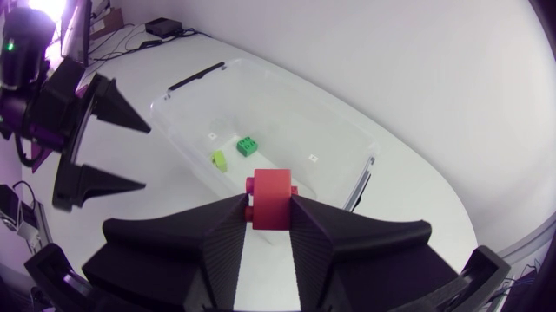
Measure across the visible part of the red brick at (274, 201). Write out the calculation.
Actual size ≈ 3.2 cm
Edge pixels: (274, 169), (274, 230)
Apparent size = 230 − 169 = 61 px
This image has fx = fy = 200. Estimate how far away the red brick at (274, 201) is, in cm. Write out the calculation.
Distance from the camera = focal length × actual size / apparent size = 200 × 3.2 / 61 = 10.5 cm
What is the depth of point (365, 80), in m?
0.512
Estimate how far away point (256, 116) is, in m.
0.372
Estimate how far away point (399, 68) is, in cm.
42.1
